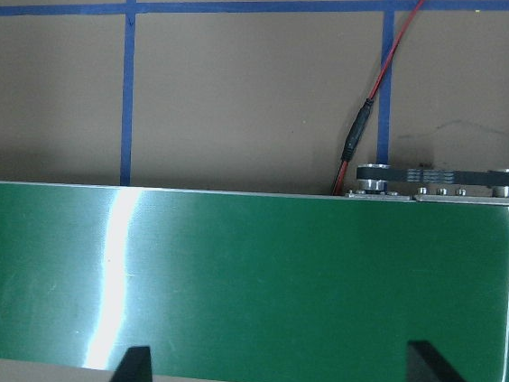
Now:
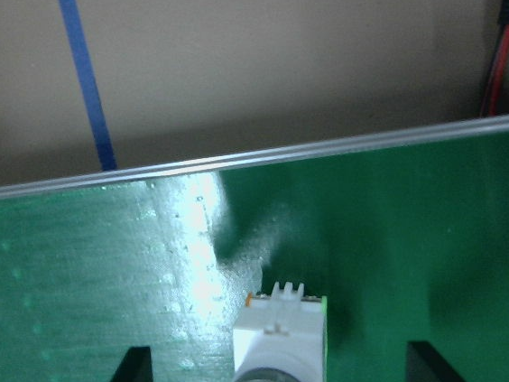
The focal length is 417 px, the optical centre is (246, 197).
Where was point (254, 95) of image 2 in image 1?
[218, 168]
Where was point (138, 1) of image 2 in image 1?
[167, 106]
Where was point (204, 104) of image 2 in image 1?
[189, 167]
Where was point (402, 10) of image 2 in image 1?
[299, 143]
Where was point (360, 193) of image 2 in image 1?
[261, 219]
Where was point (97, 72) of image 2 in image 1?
[132, 137]
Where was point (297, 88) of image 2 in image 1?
[241, 169]
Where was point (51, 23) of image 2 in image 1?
[113, 105]
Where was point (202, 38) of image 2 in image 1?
[197, 133]
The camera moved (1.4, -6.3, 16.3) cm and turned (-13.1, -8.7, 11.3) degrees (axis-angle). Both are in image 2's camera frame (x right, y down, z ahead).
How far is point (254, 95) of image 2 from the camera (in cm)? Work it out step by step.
Match in image 1: (218, 168)
Lens distortion: small
With the camera's turn undone = (218, 168) rotated by (13.1, 8.7, -11.3) degrees = (266, 69)
Parallax in y = 69 - 95 = -26 px
Pixels from centre = 69 - 197 = -128 px
Depth = (focal length × move down - pixels from centre × move ahead) / parallax = (417 × (-6.3) - (-128) × 16.3) / (-26) = (-2627.1 - (-2086.4)) / (-26) = -540.7 / (-26) = 20.8 cm
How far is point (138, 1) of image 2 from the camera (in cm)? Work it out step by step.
Match in image 1: (167, 106)
Lens distortion: small
With the camera's turn undone = (167, 106) rotated by (13.1, 8.7, -11.3) degrees = (201, 15)
Parallax in x = 201 - 138 = 63 px
Pixels from centre = 201 - 246 = -45 px
Depth = (focal length × move right - pixels from centre × move ahead) / parallax = (417 × 1.4 - (-45) × 16.3) / 63 = (583.8 - (-733.5)) / 63 = 1317.3 / 63 = 20.9 cm
